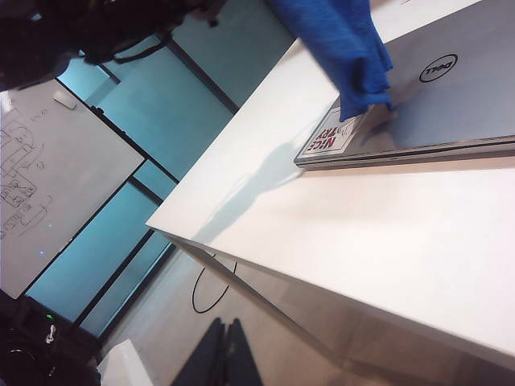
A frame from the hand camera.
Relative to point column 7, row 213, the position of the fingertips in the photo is lower.
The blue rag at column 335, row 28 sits 0.279 meters from the gripper's fingertips.
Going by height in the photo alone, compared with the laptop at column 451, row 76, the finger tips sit lower.
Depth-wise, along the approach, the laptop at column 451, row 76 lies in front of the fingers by 0.295 meters.
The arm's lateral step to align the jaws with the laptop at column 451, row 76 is 0.182 meters right.
